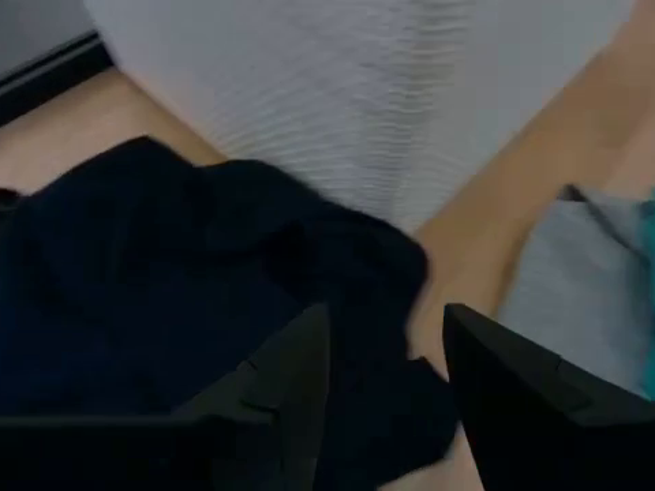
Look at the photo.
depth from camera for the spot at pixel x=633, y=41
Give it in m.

0.376 m

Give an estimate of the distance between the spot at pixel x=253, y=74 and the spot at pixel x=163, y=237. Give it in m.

0.081 m

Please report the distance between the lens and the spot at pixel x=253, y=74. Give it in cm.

18.7 cm

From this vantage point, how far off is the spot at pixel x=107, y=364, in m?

0.167 m

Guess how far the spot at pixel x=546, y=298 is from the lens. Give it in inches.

9.5 in

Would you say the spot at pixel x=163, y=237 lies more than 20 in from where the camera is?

nope

